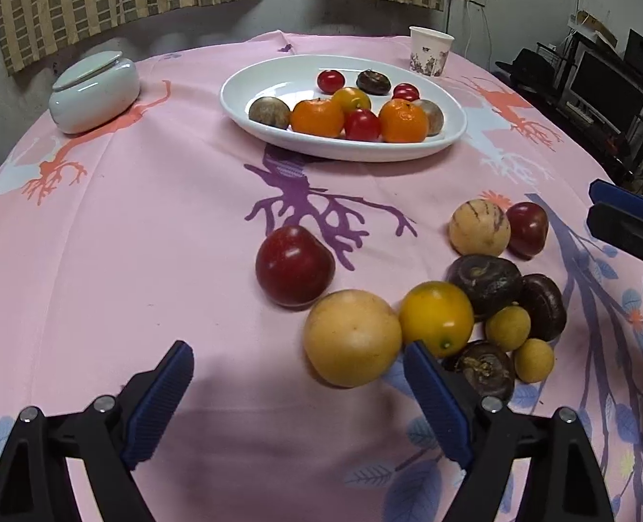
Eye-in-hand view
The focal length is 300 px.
Operator: Range to the surface at (528, 301) in inches? Digits only.
Robot: 5.5
Operator: Range to the pale yellow round fruit at (353, 338) in inches? Digits only.
Robot: 4.8
Operator: Range to the orange-yellow fruit at (436, 316) in inches? Digits only.
Robot: 4.9
Operator: Range to the dark red plum at (295, 263) in inches? Digits only.
Robot: 5.5
Operator: Range to the white oval plate at (250, 79) in inches? Digits only.
Robot: 11.5
